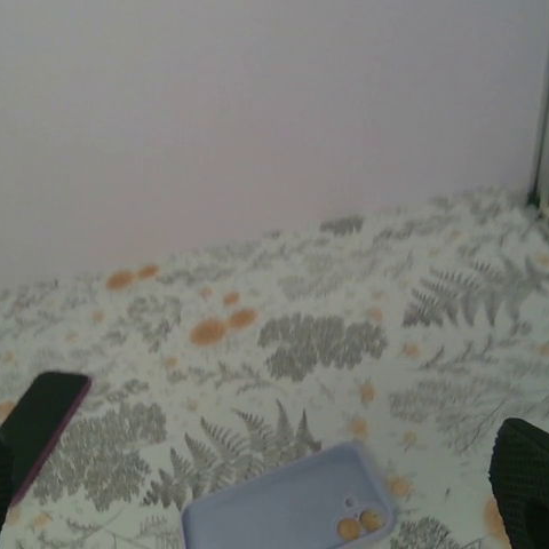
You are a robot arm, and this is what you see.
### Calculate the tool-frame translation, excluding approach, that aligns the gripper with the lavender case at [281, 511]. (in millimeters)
You'd move 20mm to the right and 245mm down.

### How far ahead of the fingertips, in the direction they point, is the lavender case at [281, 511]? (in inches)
Looks like 7.4in.

